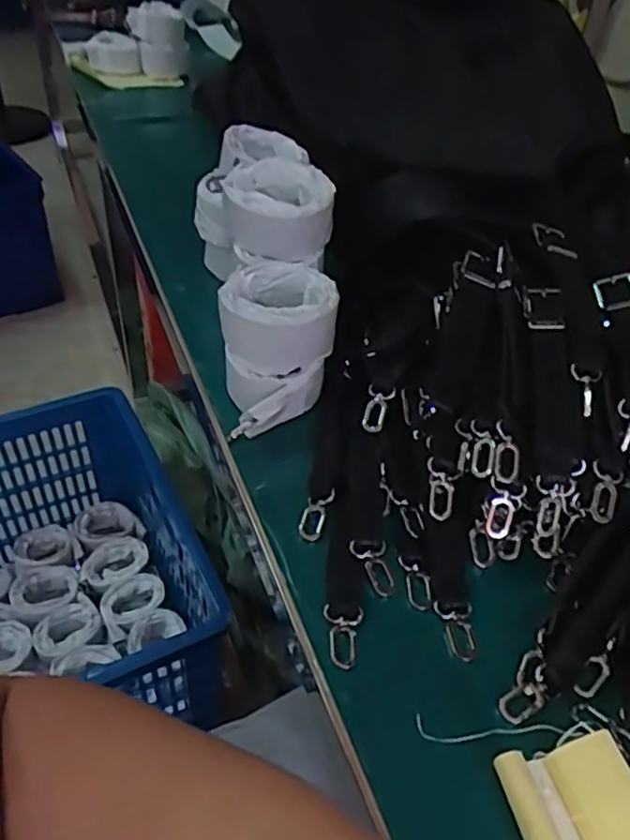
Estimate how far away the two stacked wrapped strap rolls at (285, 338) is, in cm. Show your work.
Edge pixels: (262, 260), (262, 433)
Actual size ≈ 14.8 cm
Size in pixels = 433 − 260 = 173 px
Focal length ≈ 660 px
Depth = focal length × actual size ÷ size in pixels = 660 × 14.8 ÷ 173 = 56.5 cm
